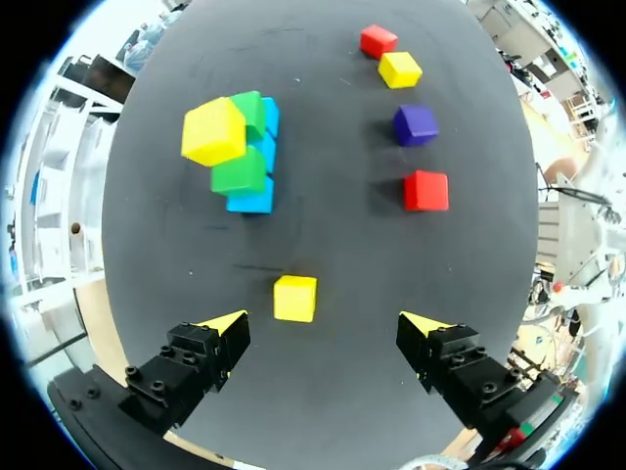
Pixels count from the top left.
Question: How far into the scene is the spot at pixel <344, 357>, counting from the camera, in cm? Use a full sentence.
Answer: The camera is separated from the spot at pixel <344, 357> by 18.9 cm.

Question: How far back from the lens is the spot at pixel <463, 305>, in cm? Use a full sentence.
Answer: Relative to the camera, the spot at pixel <463, 305> sits at a depth of 18.1 cm.

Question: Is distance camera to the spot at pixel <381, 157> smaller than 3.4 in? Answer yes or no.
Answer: no

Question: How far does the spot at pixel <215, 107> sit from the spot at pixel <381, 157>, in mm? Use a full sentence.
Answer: The segment joining the spot at pixel <381, 157> and the spot at pixel <215, 107> has a length of 144 mm.

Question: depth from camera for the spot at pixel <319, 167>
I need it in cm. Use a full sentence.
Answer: In this image, the depth of the spot at pixel <319, 167> is roughly 17.6 cm.

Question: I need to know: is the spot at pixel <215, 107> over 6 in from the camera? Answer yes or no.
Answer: no

